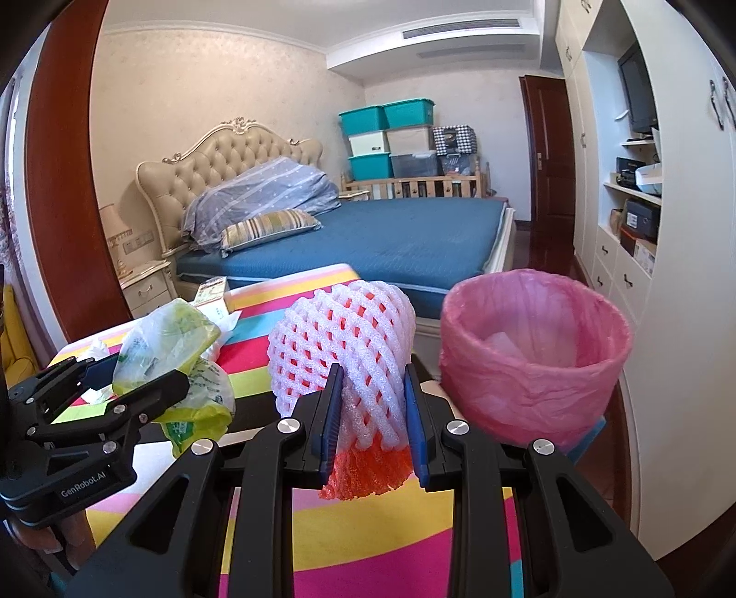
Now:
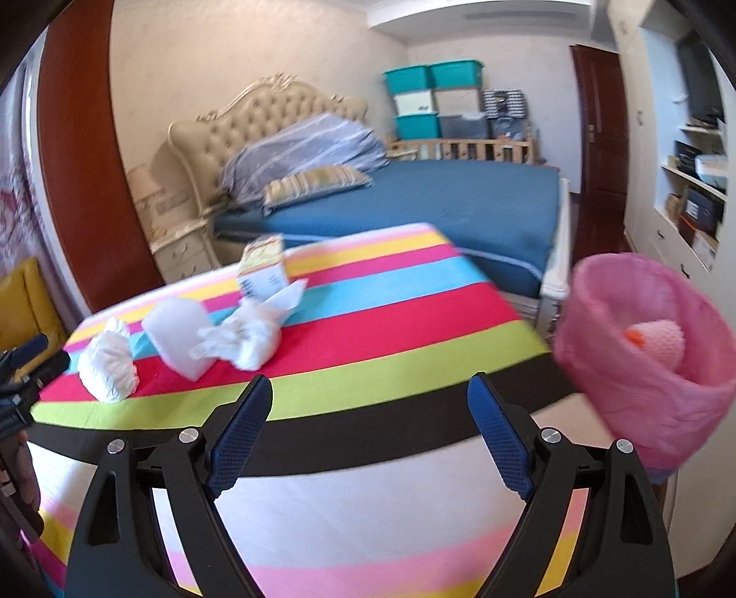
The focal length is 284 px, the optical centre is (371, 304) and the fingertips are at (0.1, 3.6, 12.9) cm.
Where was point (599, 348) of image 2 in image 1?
[452, 347]
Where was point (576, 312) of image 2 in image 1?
[443, 323]
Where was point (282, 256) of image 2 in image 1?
[225, 294]
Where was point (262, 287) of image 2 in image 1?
[210, 317]
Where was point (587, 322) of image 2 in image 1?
[446, 329]
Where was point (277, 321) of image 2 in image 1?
[218, 341]
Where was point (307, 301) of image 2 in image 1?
[243, 327]
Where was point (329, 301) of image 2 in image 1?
[258, 327]
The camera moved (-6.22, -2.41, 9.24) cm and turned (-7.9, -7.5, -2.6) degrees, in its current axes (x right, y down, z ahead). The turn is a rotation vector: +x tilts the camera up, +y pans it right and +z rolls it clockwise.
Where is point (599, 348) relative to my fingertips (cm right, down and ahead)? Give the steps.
Match in image 1: (452, 347)
Lens distortion: too large to triangulate
Depth ≈ 16.7 cm
Right of the camera ≈ 17.8 cm
Down from the camera ≈ 3.4 cm
Offset = (right, down, depth) − fingertips = (17.8, 3.4, 16.7) − (0.1, 3.6, 12.9) = (17.7, -0.2, 3.8) cm
Between the fingers? no
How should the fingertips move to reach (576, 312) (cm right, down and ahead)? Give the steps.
Match in image 1: (443, 323)
Lens distortion: too large to triangulate
Depth ≈ 20.3 cm
Right of the camera ≈ 18.1 cm
Down from the camera ≈ 0.7 cm
Offset = (right, down, depth) − fingertips = (18.1, 0.7, 20.3) − (0.1, 3.6, 12.9) = (18.0, -2.9, 7.4) cm
Between the fingers? no
